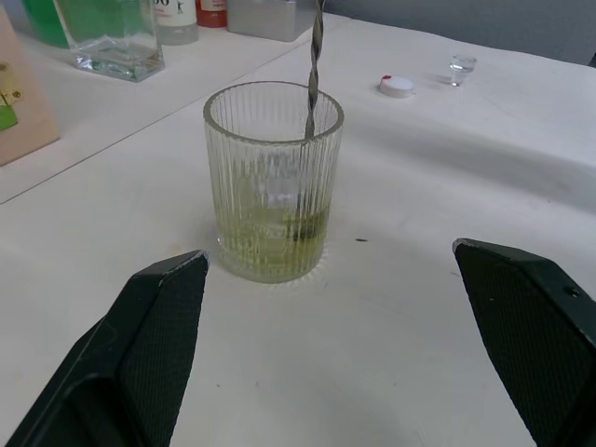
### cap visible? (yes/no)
Yes

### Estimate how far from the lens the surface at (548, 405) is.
Roughly 3 inches

